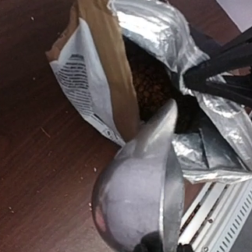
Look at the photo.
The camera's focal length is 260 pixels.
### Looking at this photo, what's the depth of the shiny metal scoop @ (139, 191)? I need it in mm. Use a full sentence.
Measured from the camera, the shiny metal scoop @ (139, 191) is 96 mm away.

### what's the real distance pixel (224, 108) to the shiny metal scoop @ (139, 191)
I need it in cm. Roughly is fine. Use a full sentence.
The shiny metal scoop @ (139, 191) lies at a distance from pixel (224, 108) of about 14 cm.

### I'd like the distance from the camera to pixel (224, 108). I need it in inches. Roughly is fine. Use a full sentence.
The camera sees pixel (224, 108) at a depth of 8 in.

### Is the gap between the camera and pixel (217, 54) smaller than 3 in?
no

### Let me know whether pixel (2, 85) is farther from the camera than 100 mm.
yes

